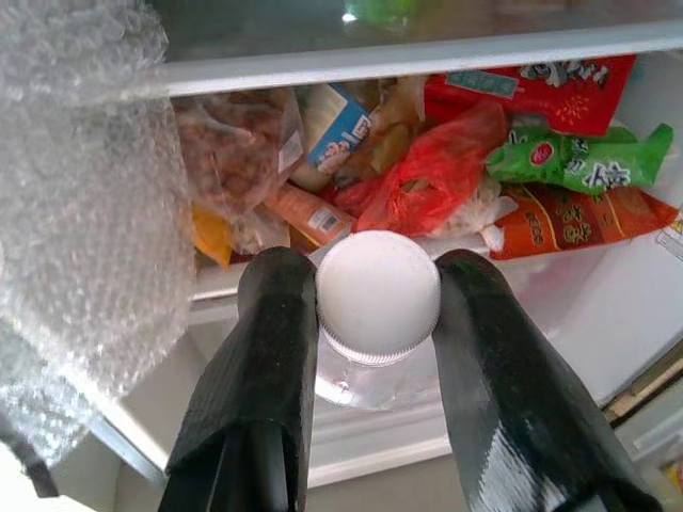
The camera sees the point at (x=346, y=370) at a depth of 11 centimeters.
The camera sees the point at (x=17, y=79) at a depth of 17 centimeters.
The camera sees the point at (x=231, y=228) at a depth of 42 centimeters.
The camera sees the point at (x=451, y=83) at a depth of 44 centimeters.
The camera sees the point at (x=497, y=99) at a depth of 44 centimeters.
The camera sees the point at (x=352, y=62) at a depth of 32 centimeters.
